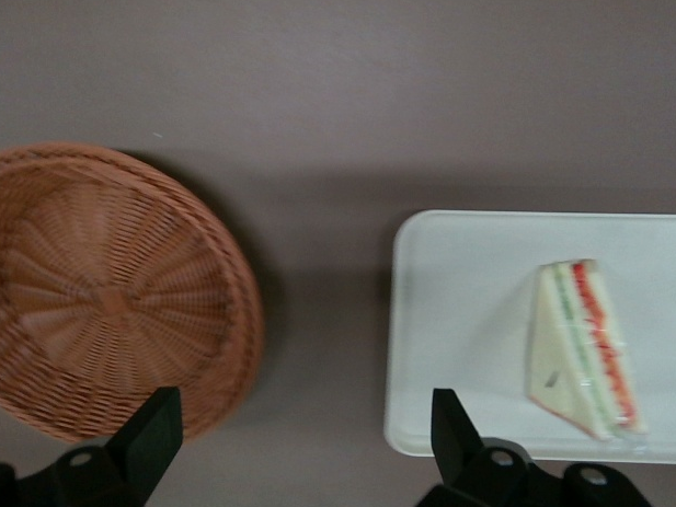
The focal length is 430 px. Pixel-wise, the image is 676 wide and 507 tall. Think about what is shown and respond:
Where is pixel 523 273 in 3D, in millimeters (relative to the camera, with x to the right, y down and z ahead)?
(172, 18, 391)

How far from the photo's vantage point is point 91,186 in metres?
0.372

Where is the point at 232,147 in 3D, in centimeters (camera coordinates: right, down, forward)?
(-9.1, -9.2, 37.0)

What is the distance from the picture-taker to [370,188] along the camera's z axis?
0.376m

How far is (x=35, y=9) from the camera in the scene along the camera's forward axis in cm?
34.5

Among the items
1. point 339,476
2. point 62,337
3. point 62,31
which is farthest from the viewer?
point 339,476

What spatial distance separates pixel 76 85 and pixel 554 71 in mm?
398

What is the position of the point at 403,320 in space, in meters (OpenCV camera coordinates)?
(0.064, 0.065, 0.410)

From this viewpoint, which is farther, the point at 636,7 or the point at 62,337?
the point at 62,337

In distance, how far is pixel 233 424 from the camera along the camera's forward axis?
1.503 ft

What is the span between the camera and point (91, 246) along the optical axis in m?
0.391

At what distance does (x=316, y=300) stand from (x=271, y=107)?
179 mm

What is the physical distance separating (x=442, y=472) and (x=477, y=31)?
328 mm

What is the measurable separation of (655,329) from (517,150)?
0.224m

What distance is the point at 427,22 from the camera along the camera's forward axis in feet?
1.100

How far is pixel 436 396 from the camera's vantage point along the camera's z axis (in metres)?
0.139

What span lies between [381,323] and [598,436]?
0.645ft

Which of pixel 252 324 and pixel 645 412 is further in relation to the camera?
pixel 645 412

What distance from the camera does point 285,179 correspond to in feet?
1.235

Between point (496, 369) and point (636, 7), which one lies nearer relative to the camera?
point (636, 7)

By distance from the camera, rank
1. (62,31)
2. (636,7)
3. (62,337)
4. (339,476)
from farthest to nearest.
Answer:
(339,476) → (62,337) → (62,31) → (636,7)

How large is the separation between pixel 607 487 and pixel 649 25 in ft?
1.240

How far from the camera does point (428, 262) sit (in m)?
0.391
